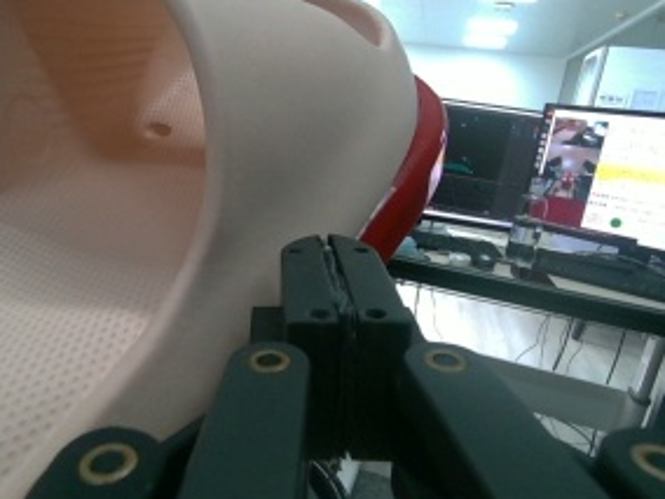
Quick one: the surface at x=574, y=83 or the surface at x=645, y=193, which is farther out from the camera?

The surface at x=574, y=83

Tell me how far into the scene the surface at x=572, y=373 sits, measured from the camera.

Approximately 1.82m

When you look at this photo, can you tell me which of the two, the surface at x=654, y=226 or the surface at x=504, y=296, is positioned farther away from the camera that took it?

The surface at x=654, y=226

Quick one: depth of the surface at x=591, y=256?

Approximately 1.52m

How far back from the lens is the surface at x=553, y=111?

Approximately 1.52m

